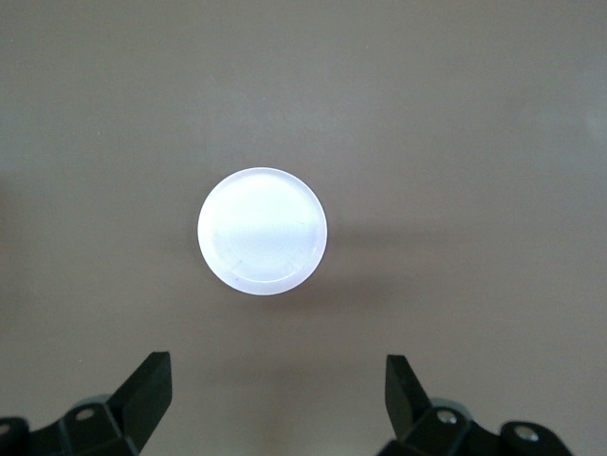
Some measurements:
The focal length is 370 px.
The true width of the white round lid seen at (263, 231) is 7 inches.
